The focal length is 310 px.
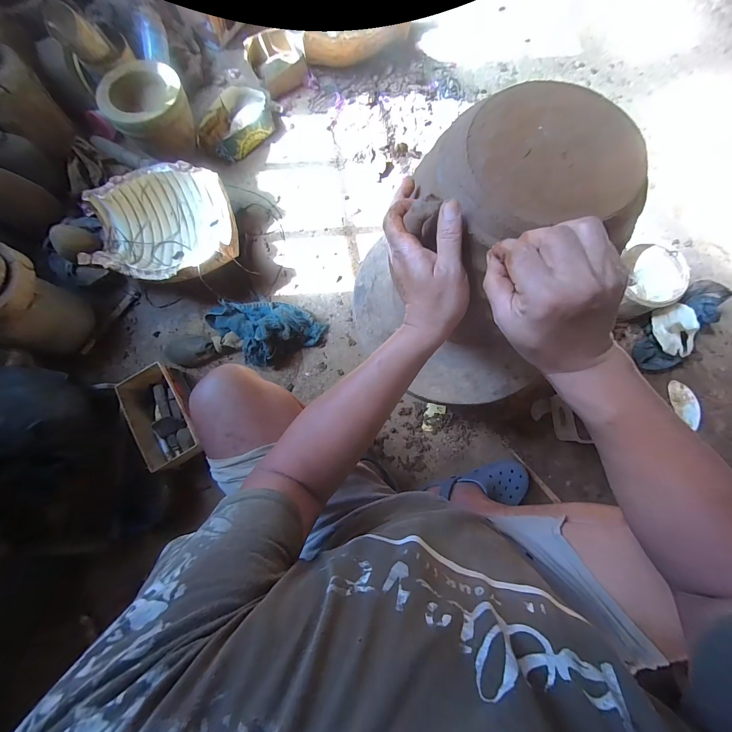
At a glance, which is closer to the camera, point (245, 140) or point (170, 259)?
point (170, 259)

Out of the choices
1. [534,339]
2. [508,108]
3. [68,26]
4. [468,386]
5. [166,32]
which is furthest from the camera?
[166,32]

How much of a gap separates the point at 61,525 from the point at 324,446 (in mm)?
845

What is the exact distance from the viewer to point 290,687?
15.8 centimetres

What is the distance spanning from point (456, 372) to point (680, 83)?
1.47 m

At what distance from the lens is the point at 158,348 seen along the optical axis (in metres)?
0.86

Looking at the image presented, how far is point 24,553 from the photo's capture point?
2.262 feet

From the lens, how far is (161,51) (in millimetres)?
947

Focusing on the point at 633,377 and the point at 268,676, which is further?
the point at 633,377

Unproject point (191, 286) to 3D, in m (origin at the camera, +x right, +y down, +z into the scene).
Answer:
(-0.479, -0.217, 0.856)

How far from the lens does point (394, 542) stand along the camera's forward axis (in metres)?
0.29

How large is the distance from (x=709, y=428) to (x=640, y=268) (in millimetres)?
447

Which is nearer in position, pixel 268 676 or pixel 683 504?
pixel 268 676

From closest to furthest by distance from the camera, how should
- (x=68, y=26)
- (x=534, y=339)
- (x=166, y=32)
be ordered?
(x=534, y=339) < (x=68, y=26) < (x=166, y=32)

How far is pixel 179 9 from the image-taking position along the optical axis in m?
1.00

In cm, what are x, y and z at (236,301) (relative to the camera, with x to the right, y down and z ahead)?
(-35.8, -17.6, 86.0)

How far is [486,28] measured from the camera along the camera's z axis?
1.08 metres

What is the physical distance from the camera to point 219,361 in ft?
2.78

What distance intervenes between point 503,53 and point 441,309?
1.30 meters

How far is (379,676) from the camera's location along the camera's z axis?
0.550ft

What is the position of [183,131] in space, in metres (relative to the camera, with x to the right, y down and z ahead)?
(-0.501, -0.645, 0.859)

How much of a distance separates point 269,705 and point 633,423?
31.9cm

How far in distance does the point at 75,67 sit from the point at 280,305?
0.89 m
